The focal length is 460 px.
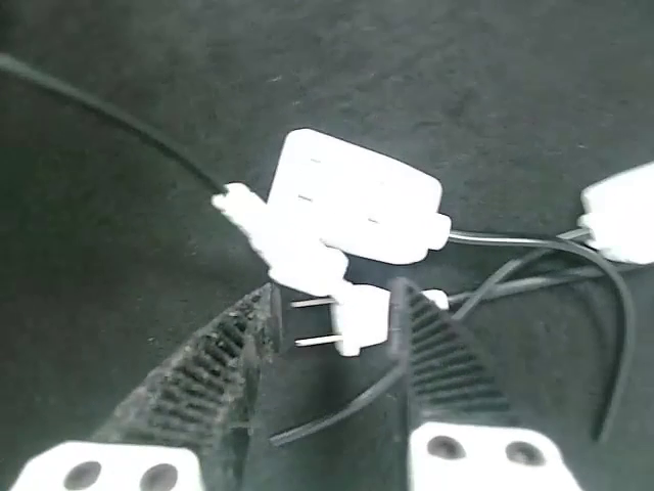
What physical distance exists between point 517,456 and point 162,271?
0.114 m

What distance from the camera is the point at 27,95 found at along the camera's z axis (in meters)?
0.142

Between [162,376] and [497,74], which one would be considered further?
[497,74]

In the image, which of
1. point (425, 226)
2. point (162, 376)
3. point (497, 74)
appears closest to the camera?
point (162, 376)

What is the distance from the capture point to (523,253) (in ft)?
0.550

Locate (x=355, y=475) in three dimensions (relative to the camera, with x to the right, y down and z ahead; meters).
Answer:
(0.012, 0.082, 0.161)

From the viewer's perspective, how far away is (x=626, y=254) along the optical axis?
0.525 ft

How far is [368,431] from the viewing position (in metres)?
0.161

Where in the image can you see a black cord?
[353, 406]

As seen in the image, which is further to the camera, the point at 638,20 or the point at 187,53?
the point at 638,20

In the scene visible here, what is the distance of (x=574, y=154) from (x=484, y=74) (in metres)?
0.045

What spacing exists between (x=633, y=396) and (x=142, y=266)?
18.6cm

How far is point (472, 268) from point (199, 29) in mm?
122

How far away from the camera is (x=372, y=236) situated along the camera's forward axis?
0.141 meters

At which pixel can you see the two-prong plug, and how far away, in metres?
(352, 319), 0.146 metres

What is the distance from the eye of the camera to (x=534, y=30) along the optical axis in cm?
16.7

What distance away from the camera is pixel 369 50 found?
0.158m

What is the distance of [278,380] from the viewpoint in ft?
0.511

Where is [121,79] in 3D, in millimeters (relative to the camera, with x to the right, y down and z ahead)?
(-63, -50, 146)

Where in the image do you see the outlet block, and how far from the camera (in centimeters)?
(358, 209), 13.9 centimeters
